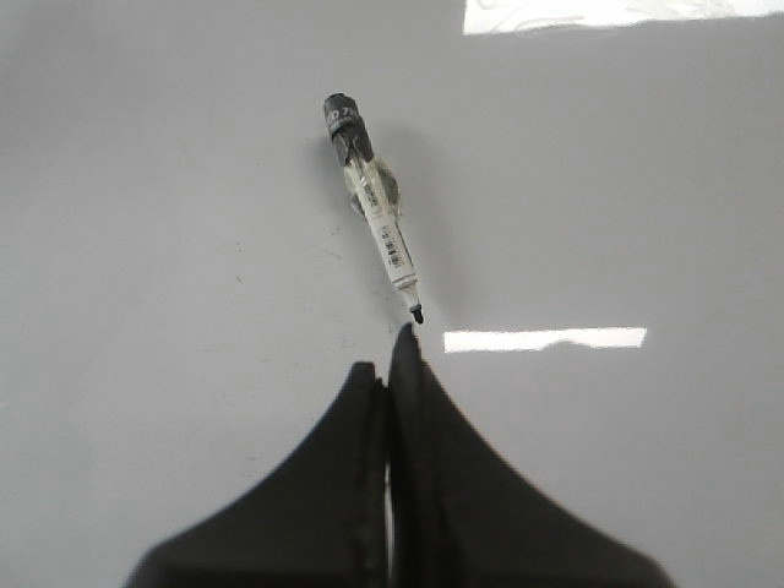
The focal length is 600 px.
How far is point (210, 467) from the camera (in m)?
0.328
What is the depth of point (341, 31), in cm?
37.7
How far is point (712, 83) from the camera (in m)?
0.362
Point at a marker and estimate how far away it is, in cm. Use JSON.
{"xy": [374, 221], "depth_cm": 33.0}
